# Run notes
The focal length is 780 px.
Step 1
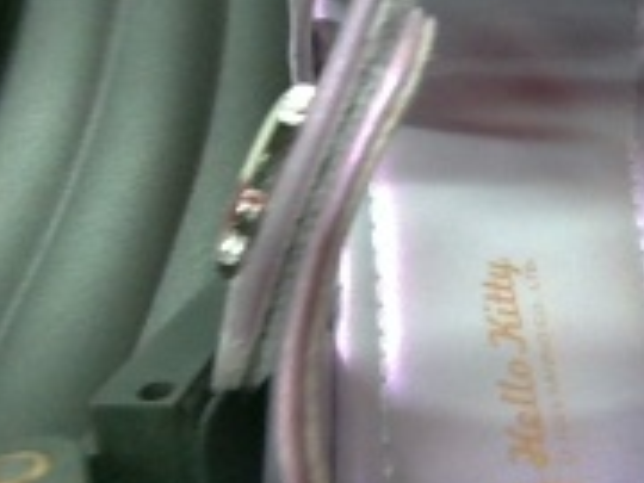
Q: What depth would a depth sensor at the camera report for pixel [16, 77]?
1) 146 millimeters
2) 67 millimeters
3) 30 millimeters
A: 1) 146 millimeters
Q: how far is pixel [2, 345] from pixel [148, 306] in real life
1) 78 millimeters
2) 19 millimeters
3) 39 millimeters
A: 2) 19 millimeters
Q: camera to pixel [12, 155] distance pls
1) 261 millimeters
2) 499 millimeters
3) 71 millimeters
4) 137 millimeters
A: 4) 137 millimeters
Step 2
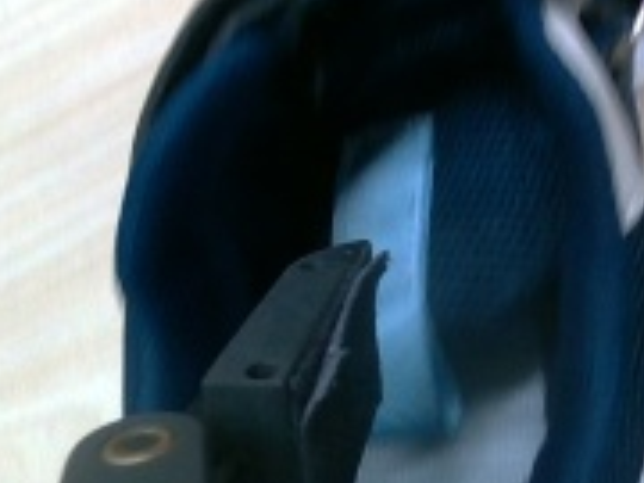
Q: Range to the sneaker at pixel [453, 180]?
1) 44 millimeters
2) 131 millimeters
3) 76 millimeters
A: 2) 131 millimeters
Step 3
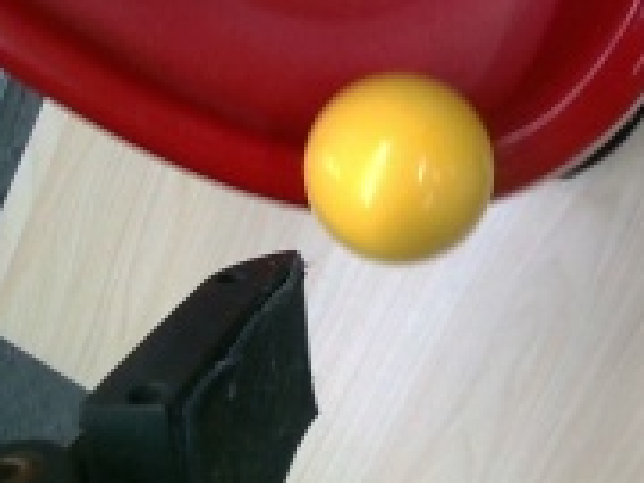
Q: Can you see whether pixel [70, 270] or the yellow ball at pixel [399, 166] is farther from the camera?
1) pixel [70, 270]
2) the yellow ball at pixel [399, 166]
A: 1) pixel [70, 270]
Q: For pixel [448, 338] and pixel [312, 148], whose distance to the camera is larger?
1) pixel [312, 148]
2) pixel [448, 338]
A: 2) pixel [448, 338]
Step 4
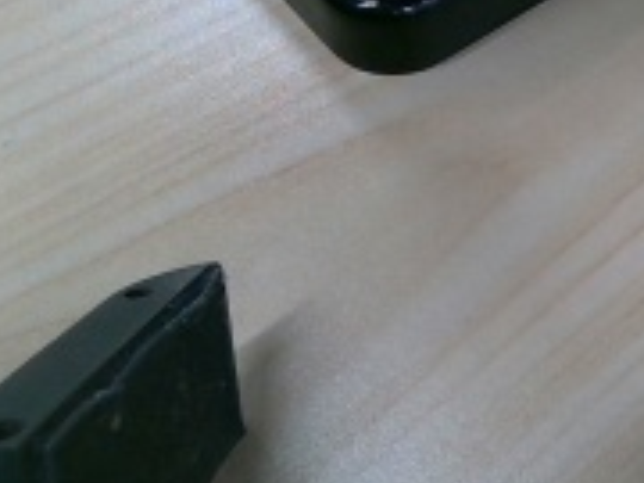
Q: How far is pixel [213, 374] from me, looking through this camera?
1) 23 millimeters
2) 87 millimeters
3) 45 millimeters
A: 2) 87 millimeters
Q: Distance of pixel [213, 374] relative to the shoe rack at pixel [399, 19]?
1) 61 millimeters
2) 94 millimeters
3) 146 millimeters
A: 1) 61 millimeters
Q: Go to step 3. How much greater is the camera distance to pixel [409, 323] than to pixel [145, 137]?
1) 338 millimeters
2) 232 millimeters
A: 1) 338 millimeters
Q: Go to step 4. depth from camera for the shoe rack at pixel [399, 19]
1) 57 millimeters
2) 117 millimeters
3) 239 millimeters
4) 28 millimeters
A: 2) 117 millimeters
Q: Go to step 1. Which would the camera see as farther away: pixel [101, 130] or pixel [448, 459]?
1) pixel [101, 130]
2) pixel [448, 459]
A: 1) pixel [101, 130]
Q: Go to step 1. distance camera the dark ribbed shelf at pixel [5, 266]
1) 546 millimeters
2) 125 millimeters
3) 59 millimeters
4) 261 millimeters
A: 2) 125 millimeters
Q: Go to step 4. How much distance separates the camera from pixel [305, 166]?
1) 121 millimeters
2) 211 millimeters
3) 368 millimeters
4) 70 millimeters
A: 1) 121 millimeters
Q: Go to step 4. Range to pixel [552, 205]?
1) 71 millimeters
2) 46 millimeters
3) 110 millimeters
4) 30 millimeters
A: 3) 110 millimeters
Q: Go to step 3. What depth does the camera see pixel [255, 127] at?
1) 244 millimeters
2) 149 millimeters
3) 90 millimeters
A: 2) 149 millimeters
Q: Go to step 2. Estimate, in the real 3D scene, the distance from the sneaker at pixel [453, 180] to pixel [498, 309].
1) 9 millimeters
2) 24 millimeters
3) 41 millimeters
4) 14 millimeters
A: 2) 24 millimeters
